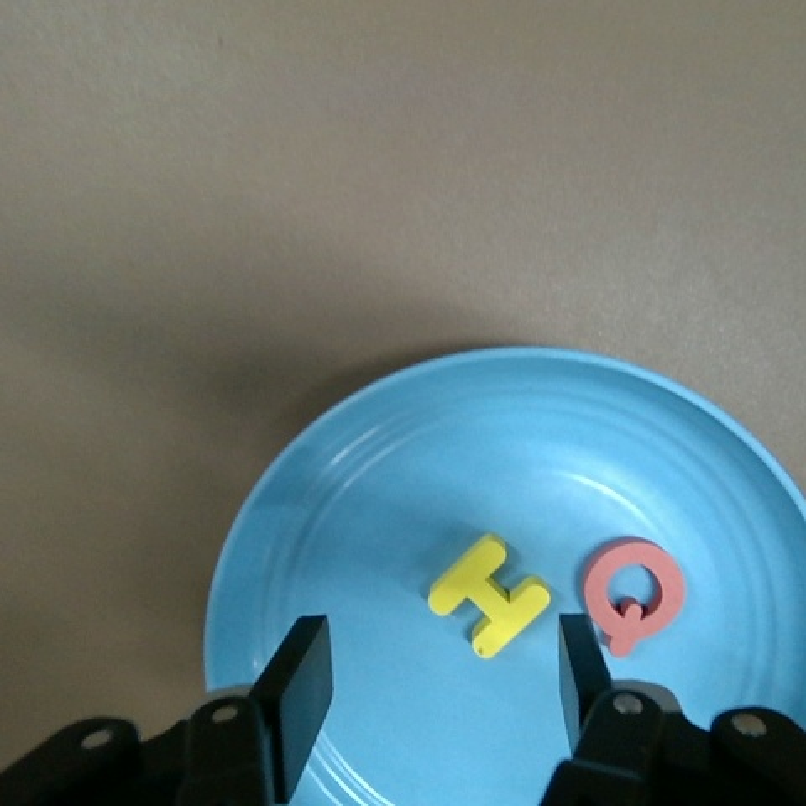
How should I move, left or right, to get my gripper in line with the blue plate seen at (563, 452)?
right
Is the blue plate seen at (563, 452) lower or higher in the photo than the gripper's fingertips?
higher
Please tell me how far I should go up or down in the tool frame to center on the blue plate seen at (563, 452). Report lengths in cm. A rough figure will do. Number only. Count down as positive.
-4
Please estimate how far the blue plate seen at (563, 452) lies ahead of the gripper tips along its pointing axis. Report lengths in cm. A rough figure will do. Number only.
5
